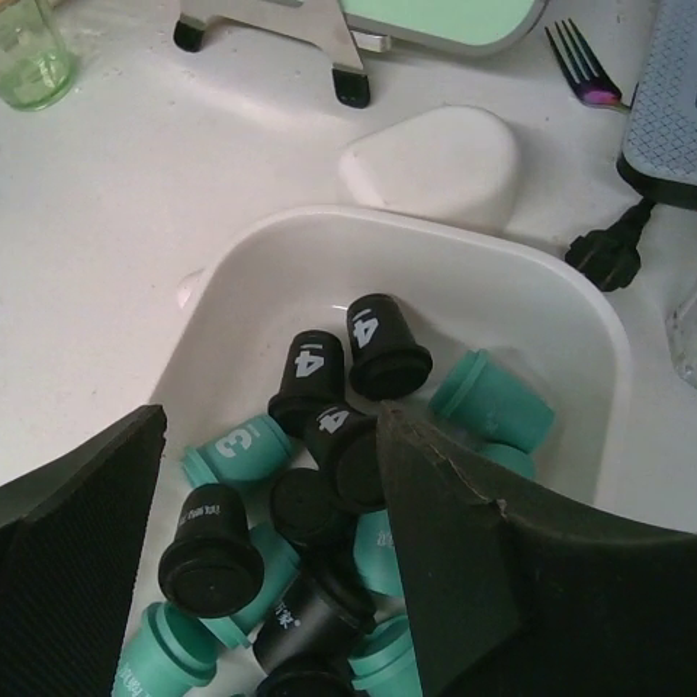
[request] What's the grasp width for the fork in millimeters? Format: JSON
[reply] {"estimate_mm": 22}
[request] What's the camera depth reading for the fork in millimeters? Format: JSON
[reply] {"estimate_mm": 312}
